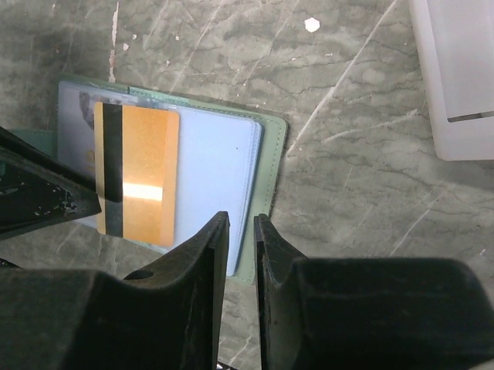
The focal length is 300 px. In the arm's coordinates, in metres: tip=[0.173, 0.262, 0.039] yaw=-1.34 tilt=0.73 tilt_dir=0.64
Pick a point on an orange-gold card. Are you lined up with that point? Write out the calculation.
Orange-gold card: at (136, 138)
Spot straight below the gripper: (263, 201)
Gap right in the image: about -0.075 m
Gap up in the image: about 0.035 m
Image right, in the arm's axes = (cos(yaw), sin(yaw)) = (cos(-1.34), sin(-1.34)) = (0.229, -0.973)
Image up, in the arm's axes = (-sin(yaw), cos(yaw)) = (0.973, 0.229)
Move = gap right * image right + gap up * image up = -0.075 * (0.229, -0.973) + 0.035 * (0.973, 0.229) = (0.017, 0.081) m
Goal = tip + move = (0.173, 0.262) + (0.017, 0.081) = (0.190, 0.343) m
Length of the move = sqrt(0.017^2 + 0.081^2) = 0.083 m
Lined up (within 0.02 m)? 0.083 >= 0.02, so no
